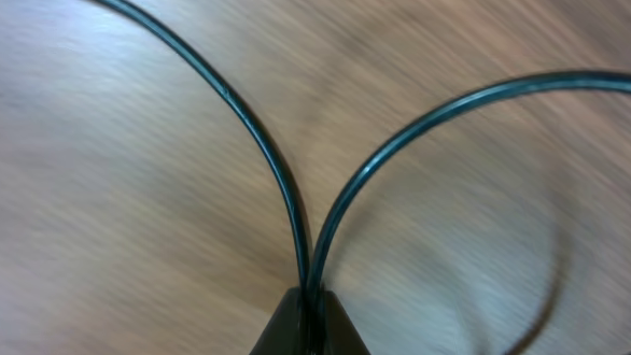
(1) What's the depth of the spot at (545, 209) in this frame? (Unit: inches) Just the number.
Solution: 3.9
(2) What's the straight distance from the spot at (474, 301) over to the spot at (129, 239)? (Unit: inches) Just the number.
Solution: 3.8
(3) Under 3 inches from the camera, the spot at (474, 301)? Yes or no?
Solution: No.
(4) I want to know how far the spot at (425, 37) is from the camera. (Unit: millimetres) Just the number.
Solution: 89
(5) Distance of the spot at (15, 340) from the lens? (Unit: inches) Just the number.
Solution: 3.6
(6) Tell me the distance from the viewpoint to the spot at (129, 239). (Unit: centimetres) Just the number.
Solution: 9.0
